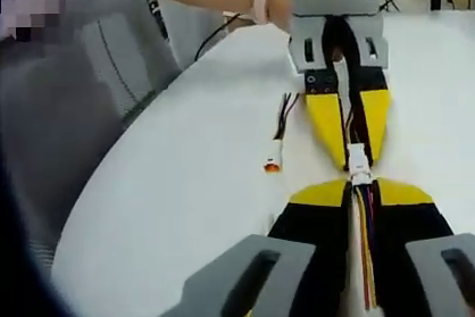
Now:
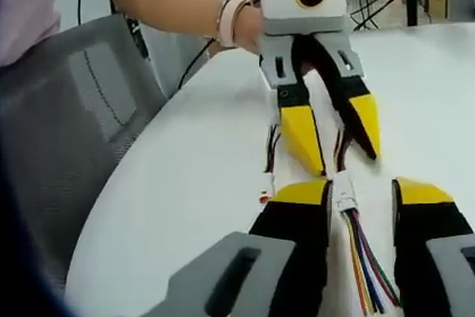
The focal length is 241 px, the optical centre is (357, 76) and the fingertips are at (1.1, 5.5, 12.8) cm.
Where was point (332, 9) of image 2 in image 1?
out of view
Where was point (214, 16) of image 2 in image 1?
out of view
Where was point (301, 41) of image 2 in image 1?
[332, 24]
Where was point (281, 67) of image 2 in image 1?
[310, 50]
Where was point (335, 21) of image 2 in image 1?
[368, 3]
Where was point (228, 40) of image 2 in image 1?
[262, 17]
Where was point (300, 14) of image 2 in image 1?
out of view
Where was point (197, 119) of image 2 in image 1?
[211, 91]
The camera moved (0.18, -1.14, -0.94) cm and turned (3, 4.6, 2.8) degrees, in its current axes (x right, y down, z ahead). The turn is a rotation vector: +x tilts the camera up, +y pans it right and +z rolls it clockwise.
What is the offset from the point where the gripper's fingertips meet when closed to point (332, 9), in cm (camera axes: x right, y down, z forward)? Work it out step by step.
Match in image 1: out of view, so can't triangulate
Depth by eye ~ 21.3 cm
Right of the camera ~ -2.3 cm
Down from the camera ~ -6.1 cm
From the fingertips = (right, down, depth) - fingertips = (-2.3, -6.1, 21.3) - (1.1, 5.5, 12.8) = (-3.4, -11.6, 8.5) cm
Would the fingertips close on that exact spot? no
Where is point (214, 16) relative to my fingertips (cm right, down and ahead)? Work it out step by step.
Match in image 1: out of view, so can't triangulate
Depth by eye ~ 25.0 cm
Right of the camera ~ -17.5 cm
Down from the camera ~ -7.3 cm
From the fingertips = (right, down, depth) - fingertips = (-17.5, -7.3, 25.0) - (1.1, 5.5, 12.8) = (-18.6, -12.8, 12.2) cm
Would the fingertips close on that exact spot? no
